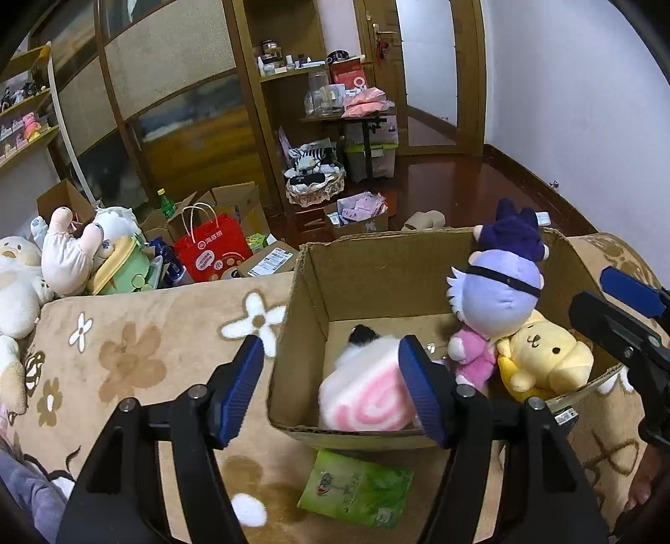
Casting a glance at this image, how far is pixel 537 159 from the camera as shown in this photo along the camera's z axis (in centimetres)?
111.8

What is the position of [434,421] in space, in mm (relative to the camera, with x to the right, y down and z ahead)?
(32, 47, 67)

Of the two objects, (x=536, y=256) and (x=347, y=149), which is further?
(x=347, y=149)

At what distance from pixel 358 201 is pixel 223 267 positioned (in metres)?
0.60

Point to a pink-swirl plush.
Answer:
(369, 398)

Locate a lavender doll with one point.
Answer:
(498,289)

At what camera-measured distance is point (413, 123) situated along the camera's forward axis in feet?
5.05

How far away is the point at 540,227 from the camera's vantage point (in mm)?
172

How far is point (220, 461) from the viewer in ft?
0.58

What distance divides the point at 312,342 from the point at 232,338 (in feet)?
0.41

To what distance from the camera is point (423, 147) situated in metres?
1.64

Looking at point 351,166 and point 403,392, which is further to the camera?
point 351,166

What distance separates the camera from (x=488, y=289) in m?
0.15

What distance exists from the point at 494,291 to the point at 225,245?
0.81 m

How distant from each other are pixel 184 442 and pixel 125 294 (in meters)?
0.48

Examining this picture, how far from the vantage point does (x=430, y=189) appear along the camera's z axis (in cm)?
132.9

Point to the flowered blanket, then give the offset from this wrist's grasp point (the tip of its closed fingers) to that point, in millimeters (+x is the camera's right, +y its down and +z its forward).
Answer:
(138,356), offset (-267, 80, 140)

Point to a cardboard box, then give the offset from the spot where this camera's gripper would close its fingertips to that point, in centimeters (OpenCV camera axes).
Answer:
[369, 268], offset (3.2, -3.9, 8.8)

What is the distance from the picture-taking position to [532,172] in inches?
47.38

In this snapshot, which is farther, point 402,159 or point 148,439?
point 402,159

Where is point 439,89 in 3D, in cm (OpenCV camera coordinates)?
(74.3, -127.3, 134.4)
